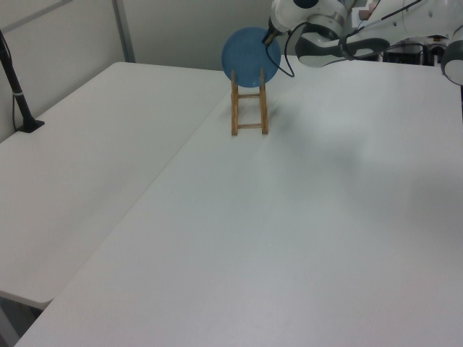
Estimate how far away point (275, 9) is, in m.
1.194
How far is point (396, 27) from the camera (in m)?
0.960
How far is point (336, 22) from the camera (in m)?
1.126
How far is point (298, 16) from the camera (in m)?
1.108
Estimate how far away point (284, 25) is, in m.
1.192
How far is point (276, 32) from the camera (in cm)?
127.7
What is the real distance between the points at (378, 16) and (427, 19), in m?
0.112
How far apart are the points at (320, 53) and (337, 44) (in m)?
0.054
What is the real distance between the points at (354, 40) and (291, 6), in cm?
18.1
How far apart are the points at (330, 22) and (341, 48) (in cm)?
10.5
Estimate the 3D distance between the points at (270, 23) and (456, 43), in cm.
54.5
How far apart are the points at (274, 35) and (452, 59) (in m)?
0.558
